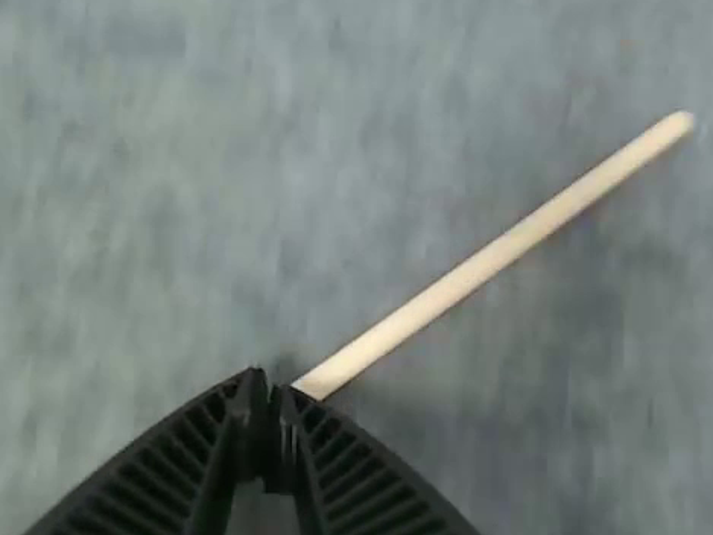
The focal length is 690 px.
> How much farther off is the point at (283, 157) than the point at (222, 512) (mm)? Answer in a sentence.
The point at (283, 157) sits 50mm further back.
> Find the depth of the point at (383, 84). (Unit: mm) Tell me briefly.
166mm from the camera.
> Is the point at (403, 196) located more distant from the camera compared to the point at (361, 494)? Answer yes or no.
yes
